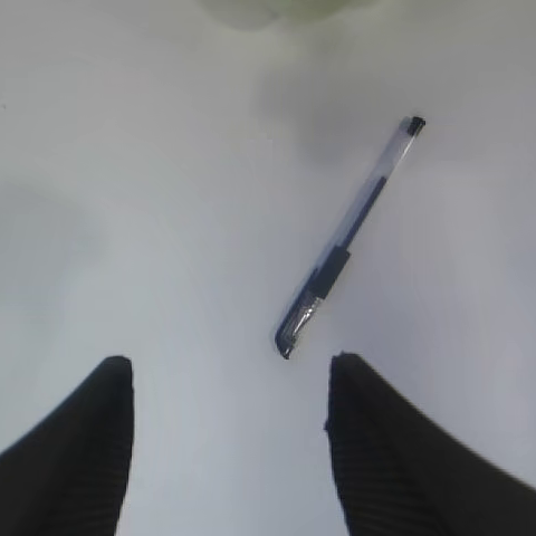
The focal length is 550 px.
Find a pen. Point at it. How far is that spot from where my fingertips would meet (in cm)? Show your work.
Where the fingertips would meet: at (231, 394), depth ≈ 12.0 cm
Pen: at (315, 290), depth ≈ 30.0 cm
Forward = object depth - fingertip depth = 30.0 - 12.0 = 18.0 cm
Right of the fingertips ≈ 4.9 cm
Down from the fingertips ≈ -0.9 cm
Straight-line distance = √(forward² + right² + down²) = √(18.0² + 4.9² + (-0.9)²) = 18.7 cm
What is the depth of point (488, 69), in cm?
30.5
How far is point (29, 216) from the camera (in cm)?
31.7
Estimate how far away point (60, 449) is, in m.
0.081
